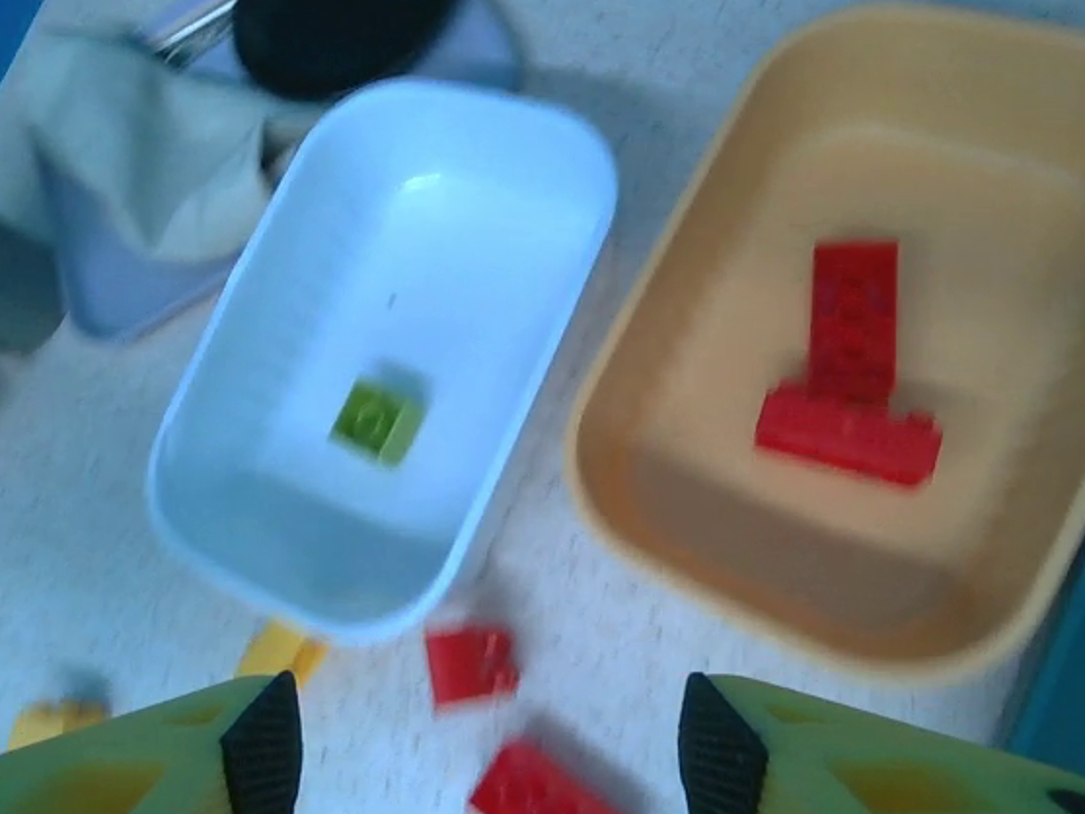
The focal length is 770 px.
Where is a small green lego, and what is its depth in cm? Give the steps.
Pixel: (378, 421)
Edges: (344, 405), (412, 439)
Size in the image = √((412 - 344)² + (439 - 405)²) = 76 px
Real size ≈ 3.7 cm
Depth = focal length × real size / size in the image = 770 × 3.7 / 76 = 37.5 cm
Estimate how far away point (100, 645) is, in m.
0.409
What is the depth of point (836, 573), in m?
0.304
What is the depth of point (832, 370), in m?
0.306
